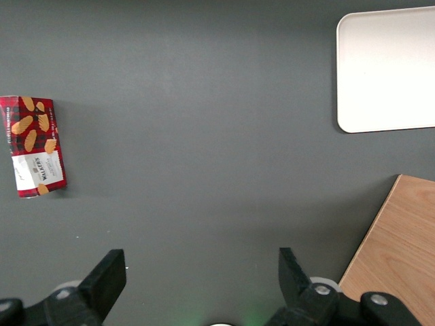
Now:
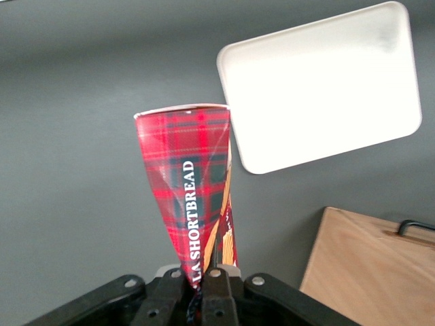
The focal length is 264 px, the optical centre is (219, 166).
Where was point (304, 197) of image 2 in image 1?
[382, 161]
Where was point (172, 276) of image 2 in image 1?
on the gripper
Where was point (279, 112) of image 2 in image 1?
[378, 81]
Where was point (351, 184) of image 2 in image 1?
[425, 158]
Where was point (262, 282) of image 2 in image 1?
on the gripper
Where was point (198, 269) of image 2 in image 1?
moved
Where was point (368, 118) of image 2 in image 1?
out of view
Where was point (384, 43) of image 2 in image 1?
out of view
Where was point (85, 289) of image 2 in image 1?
[168, 208]
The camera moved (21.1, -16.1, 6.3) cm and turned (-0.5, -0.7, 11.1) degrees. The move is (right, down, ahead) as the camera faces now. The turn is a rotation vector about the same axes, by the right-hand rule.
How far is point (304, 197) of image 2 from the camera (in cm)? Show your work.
Match in image 1: (382, 161)
Lens distortion: small
Without the rotation = (382, 161) rotated by (0.5, 0.7, -11.1) degrees = (382, 127)
Disparity in x = 382 − 304 = 78 px
Pixels from centre = 382 − 219 = 163 px
Depth = (focal length × move right − pixels from centre × move ahead) ÷ disparity = (264 × 21.1 − 163 × 6.3) ÷ 78 = (5570.4 − 1026.9) ÷ 78 = 4543.5 ÷ 78 = 58.2 cm
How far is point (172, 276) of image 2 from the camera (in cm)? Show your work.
Match in image 1: it moves with the camera, so can't triangulate
Depth by eye ≈ 11.5 cm
